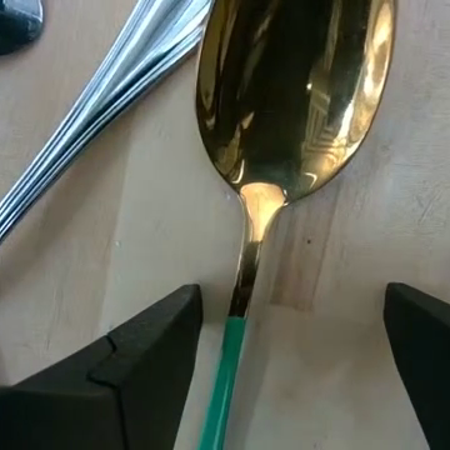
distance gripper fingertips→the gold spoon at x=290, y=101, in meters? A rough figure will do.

0.05 meters.

